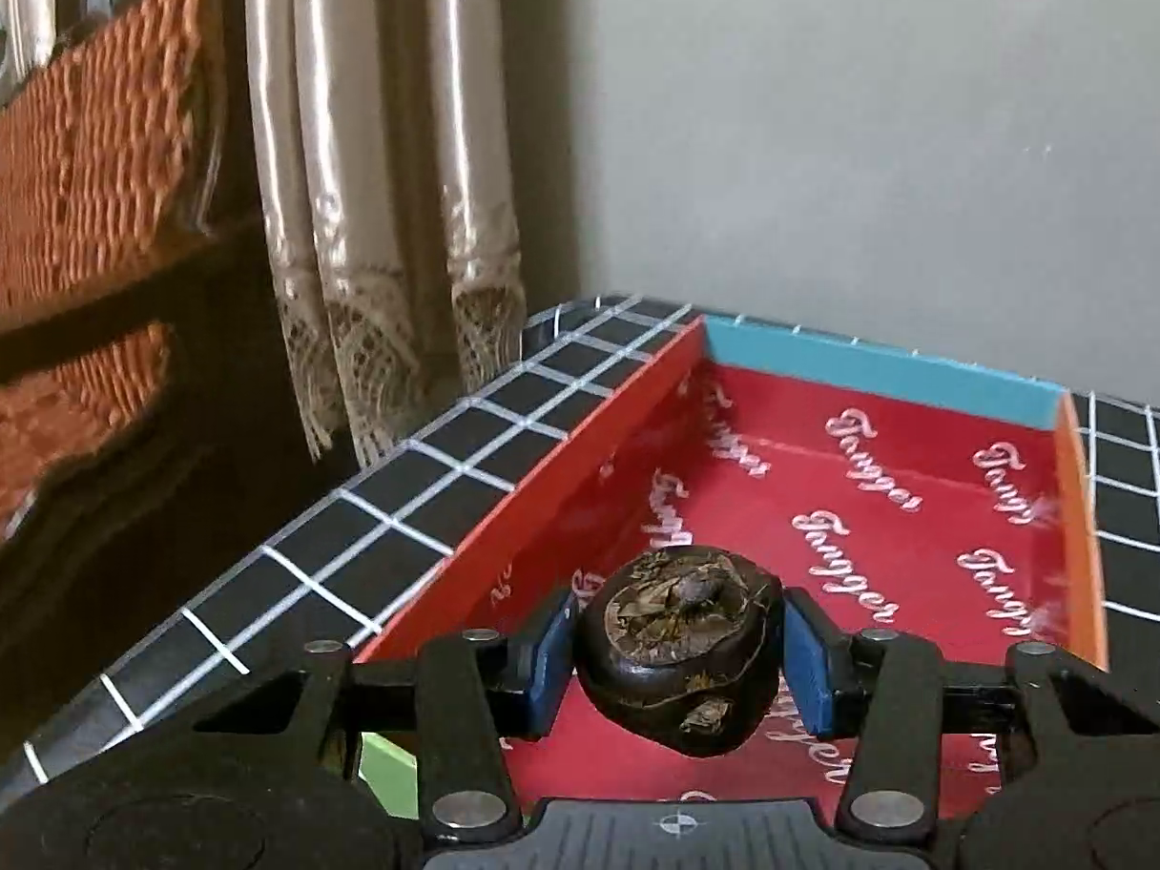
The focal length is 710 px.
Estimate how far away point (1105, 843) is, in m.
0.05
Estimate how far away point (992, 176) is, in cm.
39.7
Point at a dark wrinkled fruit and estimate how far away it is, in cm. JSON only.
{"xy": [676, 645], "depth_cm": 11.8}
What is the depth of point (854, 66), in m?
0.41
